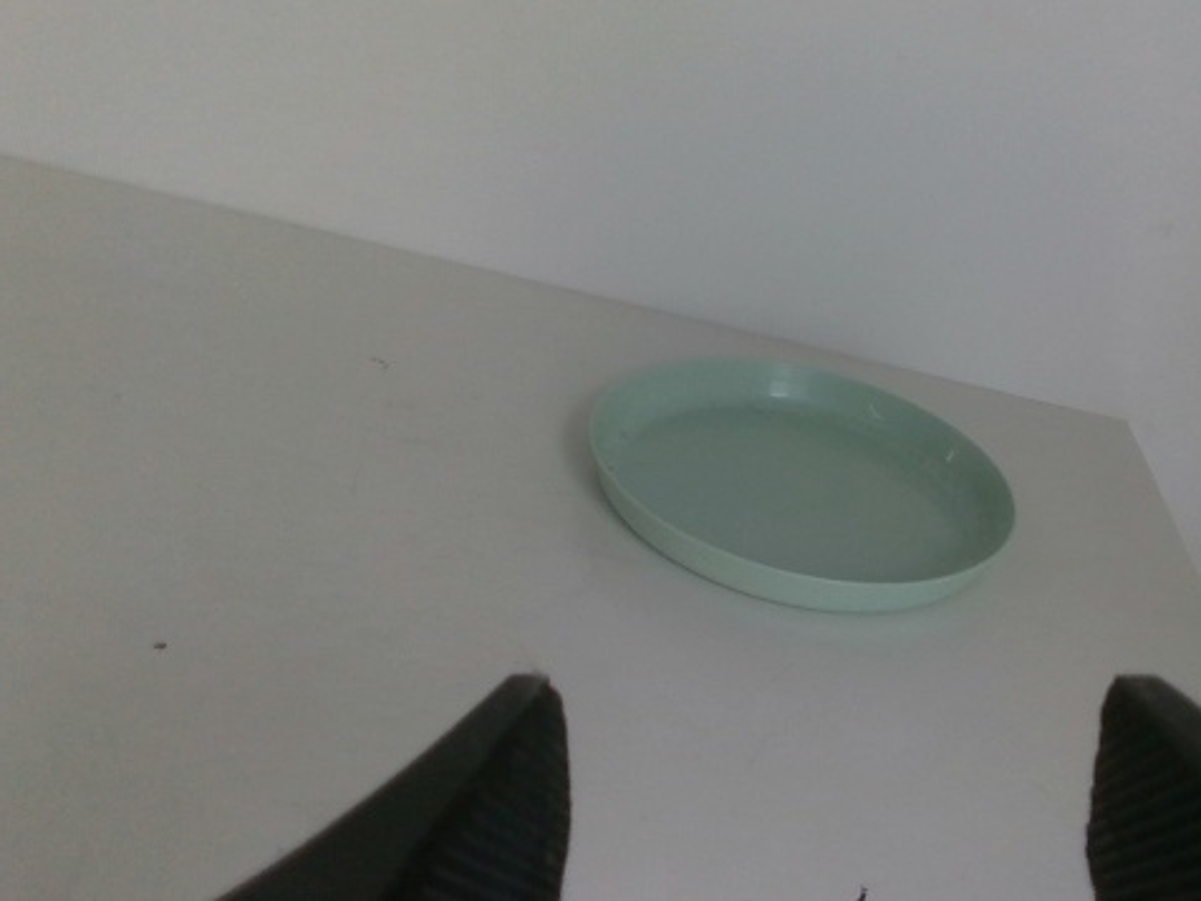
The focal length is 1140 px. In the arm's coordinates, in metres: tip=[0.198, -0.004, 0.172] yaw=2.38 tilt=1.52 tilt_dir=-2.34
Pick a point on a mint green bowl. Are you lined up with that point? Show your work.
Mint green bowl: pixel (783, 473)
Spot straight below the gripper: below the picture
Offset right in the picture ≈ 0.020 m
Offset up in the picture ≈ 0.372 m
Picture right, in the arm's axes = (cos(yaw), sin(yaw)) = (cos(2.38), sin(2.38)) = (-0.724, 0.690)
Picture up, in the arm's axes = (-sin(yaw), cos(yaw)) = (-0.690, -0.724)
Move = offset right × picture right + offset up × picture up = 0.020 × (-0.724, 0.690) + 0.372 × (-0.690, -0.724) = (-0.271, -0.256) m
New position = tip + move = (0.198, -0.004) + (-0.271, -0.256) = (-0.073, -0.260) m
Length of the move = √((-0.271)² + (-0.256)²) = 0.373 m
Lined up (within 0.02 m)? 0.373 ≥ 0.02, so no
